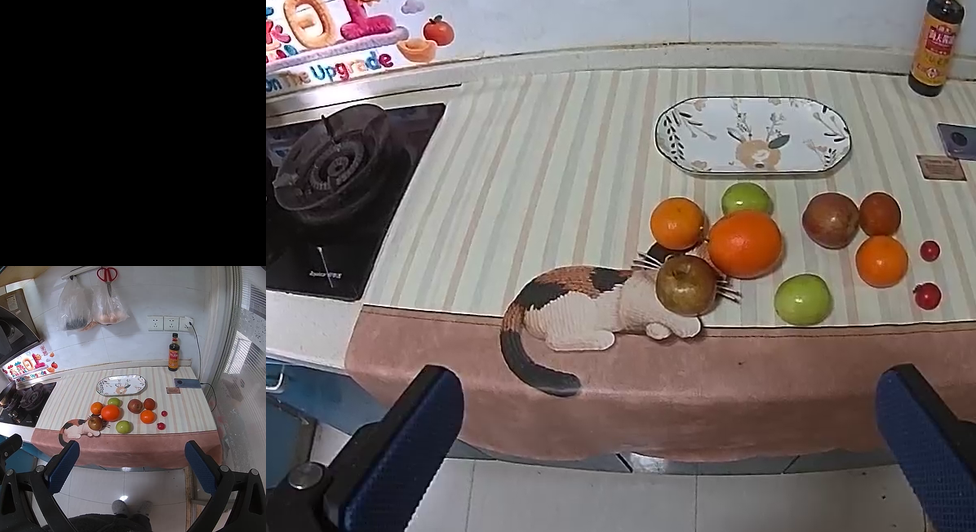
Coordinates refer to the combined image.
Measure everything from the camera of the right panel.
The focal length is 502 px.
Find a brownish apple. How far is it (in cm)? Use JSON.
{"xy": [688, 285], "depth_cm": 51.5}
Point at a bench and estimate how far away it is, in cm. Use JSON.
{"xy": [730, 390], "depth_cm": 49.3}
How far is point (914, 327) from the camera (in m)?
0.515
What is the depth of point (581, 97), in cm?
79.8
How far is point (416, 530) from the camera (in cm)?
102.1
